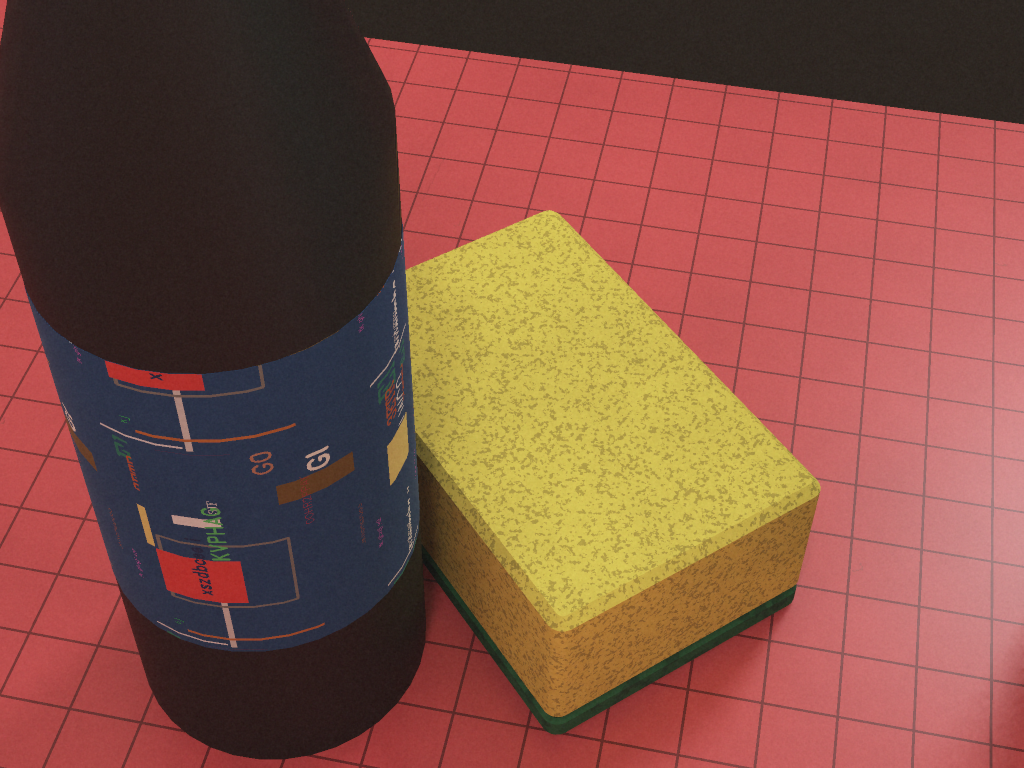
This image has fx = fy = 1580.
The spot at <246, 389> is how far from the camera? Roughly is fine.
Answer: Around 0.24 meters.
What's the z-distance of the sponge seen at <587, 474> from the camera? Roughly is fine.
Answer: It's 0.31 meters away.
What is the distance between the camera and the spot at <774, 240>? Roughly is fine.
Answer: It's 0.42 meters away.
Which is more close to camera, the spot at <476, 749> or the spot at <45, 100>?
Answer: The nearer one is the spot at <45, 100>.
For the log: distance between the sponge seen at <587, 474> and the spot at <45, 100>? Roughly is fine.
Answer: 0.14 meters or so.
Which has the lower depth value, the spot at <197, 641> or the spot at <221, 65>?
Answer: That's the spot at <221, 65>.
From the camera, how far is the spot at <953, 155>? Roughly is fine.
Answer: 0.44 meters or so.
